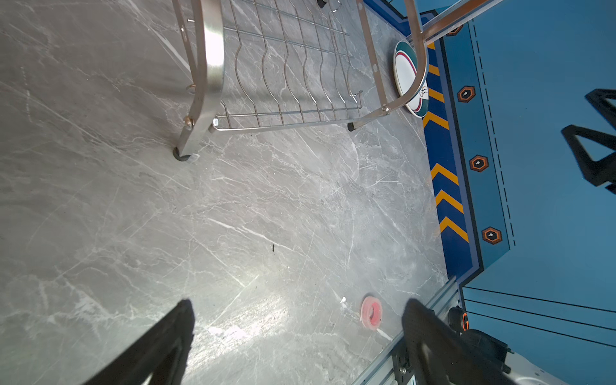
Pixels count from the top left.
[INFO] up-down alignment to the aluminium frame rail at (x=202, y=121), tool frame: 2 inches up
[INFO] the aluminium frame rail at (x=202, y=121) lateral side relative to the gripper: Left
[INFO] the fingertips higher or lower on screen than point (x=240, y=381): Higher
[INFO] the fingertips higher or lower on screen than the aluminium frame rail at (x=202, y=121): Lower
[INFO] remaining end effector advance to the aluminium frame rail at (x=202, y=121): 4 inches
